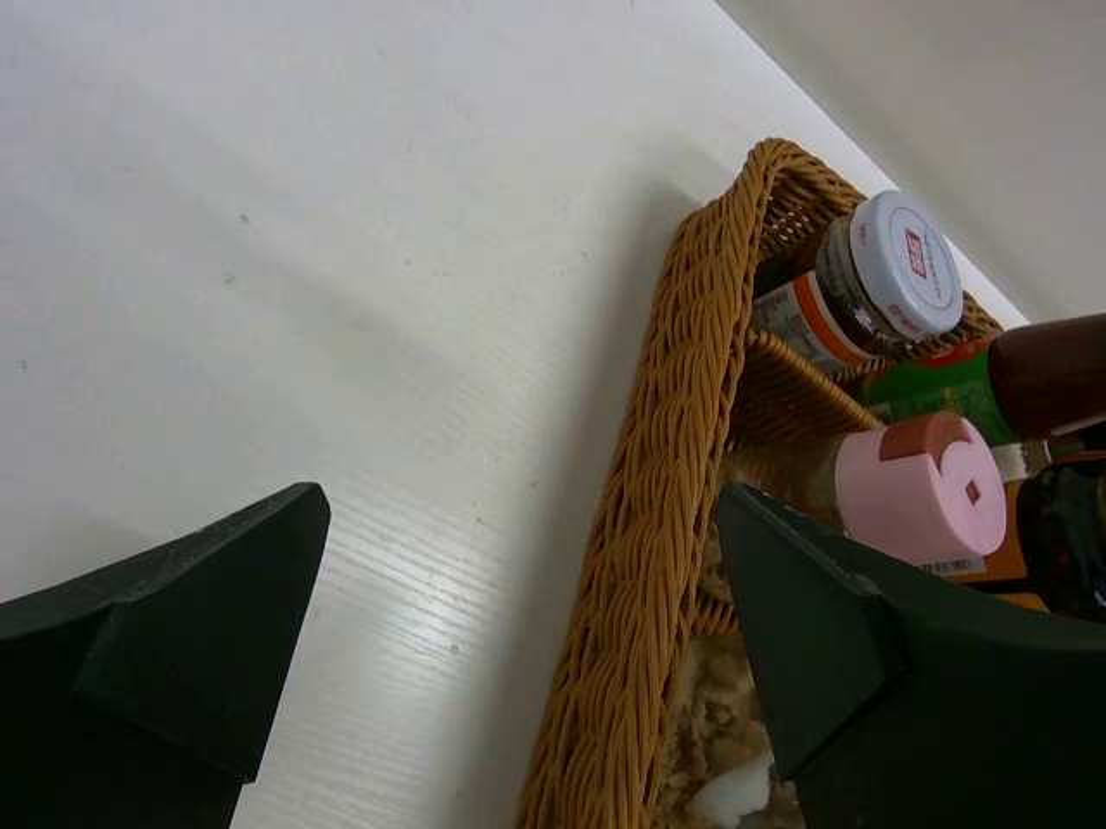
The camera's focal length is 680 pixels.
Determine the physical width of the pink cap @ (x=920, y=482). About 0.055 m.
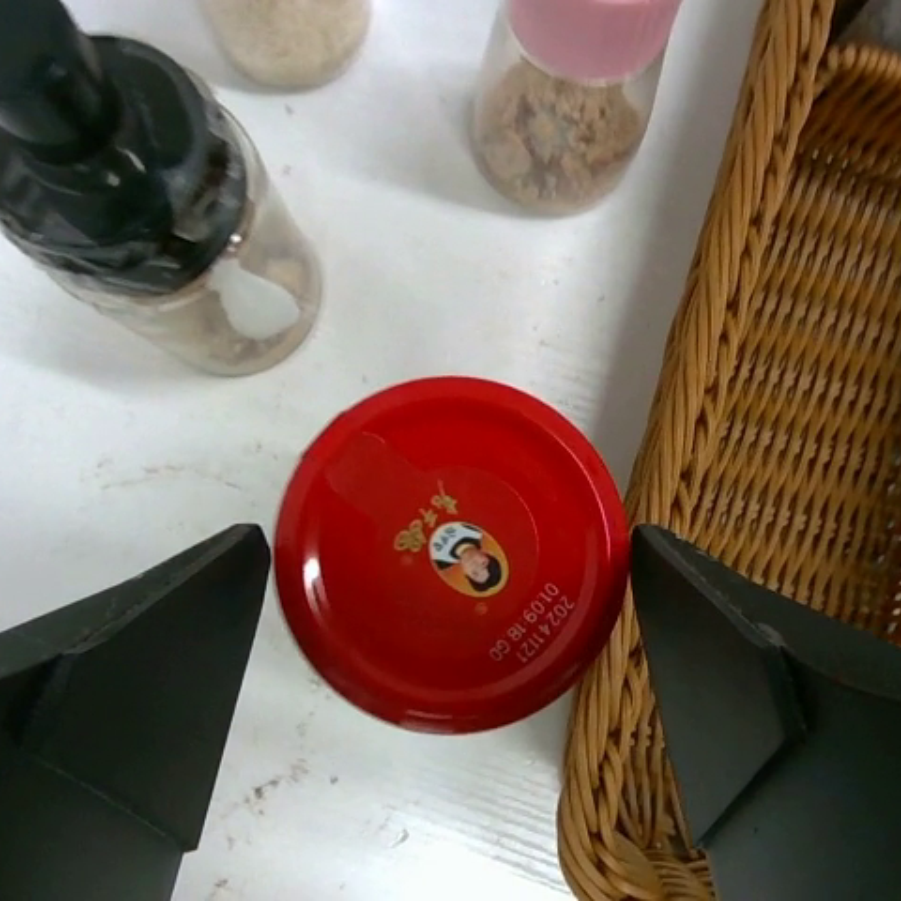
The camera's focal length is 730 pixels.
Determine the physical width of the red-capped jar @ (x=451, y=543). About 0.062 m.
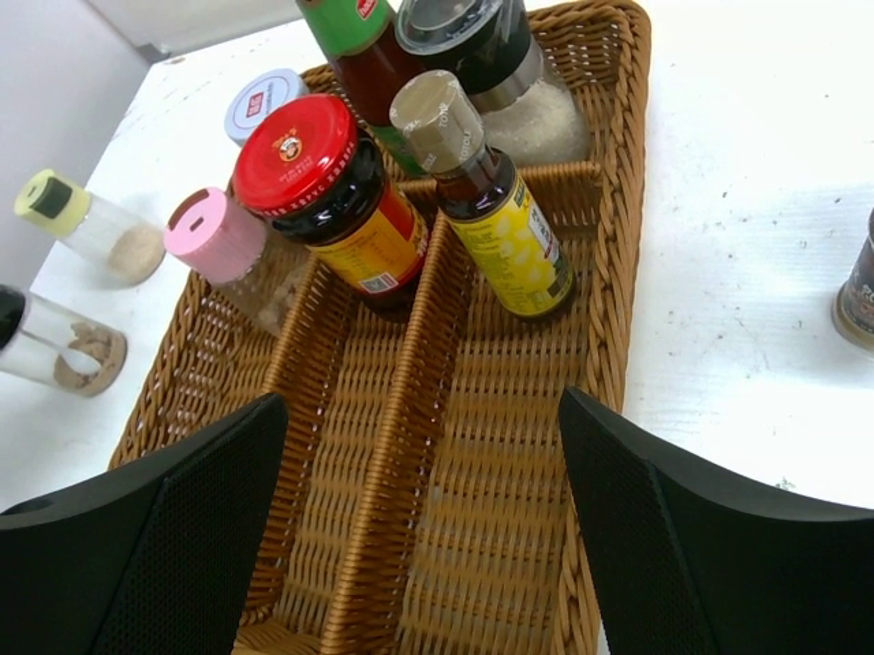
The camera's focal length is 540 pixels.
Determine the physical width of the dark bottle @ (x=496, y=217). About 0.034 m.
